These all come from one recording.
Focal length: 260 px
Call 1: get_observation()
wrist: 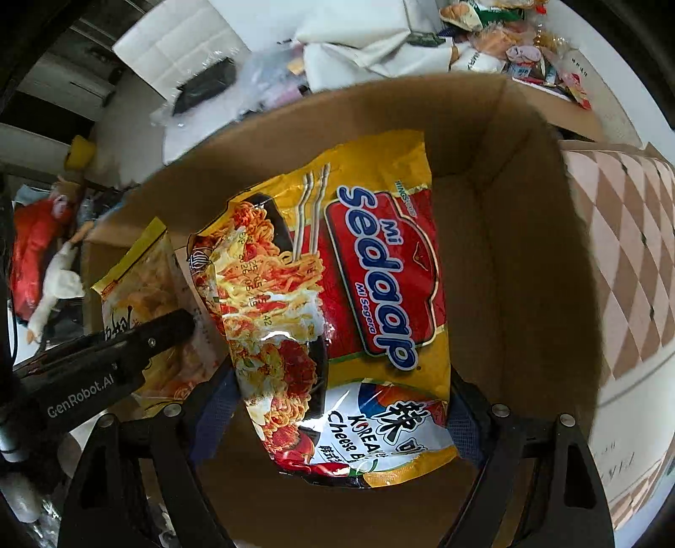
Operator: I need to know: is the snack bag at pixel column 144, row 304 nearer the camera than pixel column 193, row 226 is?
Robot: Yep.
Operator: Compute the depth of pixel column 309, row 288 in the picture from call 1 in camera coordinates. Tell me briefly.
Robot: Estimated at 8.6 cm.
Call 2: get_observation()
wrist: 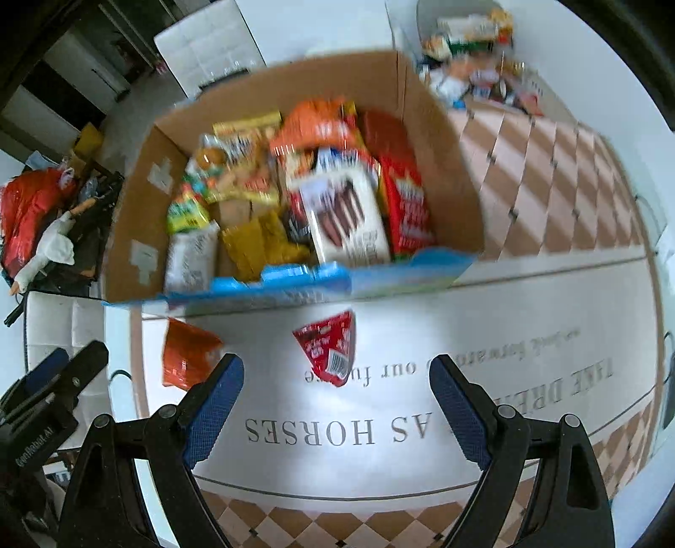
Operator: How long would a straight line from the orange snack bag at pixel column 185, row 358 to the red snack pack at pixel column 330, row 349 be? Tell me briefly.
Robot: Around 15.9 cm.
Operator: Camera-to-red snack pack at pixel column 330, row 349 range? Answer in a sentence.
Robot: I'd estimate 23.5 cm.
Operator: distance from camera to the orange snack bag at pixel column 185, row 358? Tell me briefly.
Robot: 24.1 cm.
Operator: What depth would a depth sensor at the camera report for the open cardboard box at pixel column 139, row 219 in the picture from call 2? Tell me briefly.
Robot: About 24.3 cm from the camera.
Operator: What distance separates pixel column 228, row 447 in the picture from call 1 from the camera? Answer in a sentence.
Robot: The camera is 21.6 cm from pixel column 228, row 447 in the picture from call 1.
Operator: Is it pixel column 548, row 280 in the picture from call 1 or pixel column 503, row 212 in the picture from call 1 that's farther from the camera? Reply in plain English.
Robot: Looks like pixel column 503, row 212 in the picture from call 1.
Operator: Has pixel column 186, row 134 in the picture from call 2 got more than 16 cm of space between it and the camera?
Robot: Yep.
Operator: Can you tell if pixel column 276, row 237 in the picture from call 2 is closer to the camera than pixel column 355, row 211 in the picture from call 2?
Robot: Nope.
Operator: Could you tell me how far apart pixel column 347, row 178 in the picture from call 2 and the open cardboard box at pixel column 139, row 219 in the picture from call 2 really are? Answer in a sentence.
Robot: The distance is about 25.0 cm.
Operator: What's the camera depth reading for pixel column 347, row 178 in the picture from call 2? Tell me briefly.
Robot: Somewhere near 21.2 cm.
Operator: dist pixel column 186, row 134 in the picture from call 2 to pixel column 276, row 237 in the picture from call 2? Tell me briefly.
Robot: About 22.1 cm, straight-line.
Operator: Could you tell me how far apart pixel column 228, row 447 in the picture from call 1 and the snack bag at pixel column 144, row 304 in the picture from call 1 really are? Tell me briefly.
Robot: Roughly 18.2 cm.
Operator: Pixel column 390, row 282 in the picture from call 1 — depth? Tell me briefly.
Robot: Looks like 8.1 cm.
